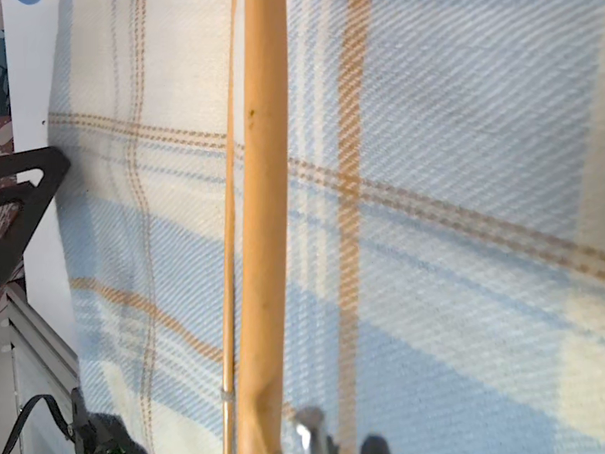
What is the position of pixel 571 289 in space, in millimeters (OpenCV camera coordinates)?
(66, 14, 124)

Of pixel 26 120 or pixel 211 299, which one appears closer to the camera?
pixel 211 299

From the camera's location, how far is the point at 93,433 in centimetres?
47.9

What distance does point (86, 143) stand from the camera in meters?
0.308

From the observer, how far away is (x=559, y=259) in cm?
12.5

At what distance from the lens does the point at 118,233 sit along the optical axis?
314 millimetres

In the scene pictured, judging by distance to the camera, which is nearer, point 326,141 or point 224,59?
point 326,141

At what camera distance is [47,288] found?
1.776 ft

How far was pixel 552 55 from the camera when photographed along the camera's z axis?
115 millimetres

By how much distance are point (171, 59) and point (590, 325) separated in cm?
19.9

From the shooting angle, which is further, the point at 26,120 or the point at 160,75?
the point at 26,120

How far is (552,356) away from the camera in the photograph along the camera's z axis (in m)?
0.133

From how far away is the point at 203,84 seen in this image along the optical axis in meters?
0.227

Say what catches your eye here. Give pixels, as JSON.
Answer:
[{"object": "orange wooden hanger", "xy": [260, 110]}]

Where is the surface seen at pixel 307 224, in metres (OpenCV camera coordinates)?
(0.003, -0.002, 0.196)

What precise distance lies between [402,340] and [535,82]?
0.088 metres

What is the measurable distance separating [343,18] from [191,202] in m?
0.125

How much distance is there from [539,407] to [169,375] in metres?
0.221
